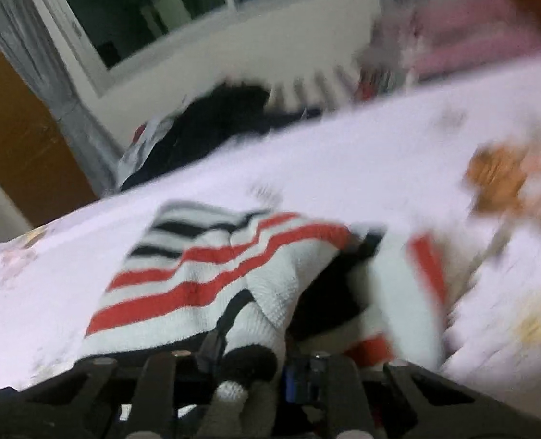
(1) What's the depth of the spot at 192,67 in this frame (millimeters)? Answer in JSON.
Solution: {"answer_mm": 1713}
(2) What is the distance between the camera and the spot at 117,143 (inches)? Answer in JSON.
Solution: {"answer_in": 76.7}
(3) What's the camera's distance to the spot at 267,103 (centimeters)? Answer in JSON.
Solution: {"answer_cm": 146.8}
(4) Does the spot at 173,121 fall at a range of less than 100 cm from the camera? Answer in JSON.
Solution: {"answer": false}
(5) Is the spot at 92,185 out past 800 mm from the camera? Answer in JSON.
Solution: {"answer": true}
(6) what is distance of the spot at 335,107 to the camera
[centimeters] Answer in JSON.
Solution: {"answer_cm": 125.9}
